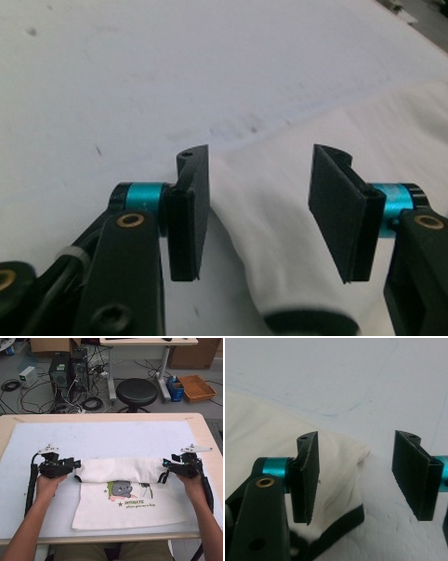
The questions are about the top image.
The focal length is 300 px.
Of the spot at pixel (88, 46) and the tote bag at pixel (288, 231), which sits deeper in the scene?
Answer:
spot at pixel (88, 46)
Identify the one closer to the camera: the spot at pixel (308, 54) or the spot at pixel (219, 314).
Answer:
spot at pixel (219, 314)
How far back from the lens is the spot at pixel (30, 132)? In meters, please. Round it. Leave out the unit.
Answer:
0.15
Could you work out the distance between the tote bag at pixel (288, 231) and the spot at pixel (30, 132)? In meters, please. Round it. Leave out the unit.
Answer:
0.13
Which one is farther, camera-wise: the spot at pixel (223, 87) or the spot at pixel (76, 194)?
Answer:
spot at pixel (223, 87)
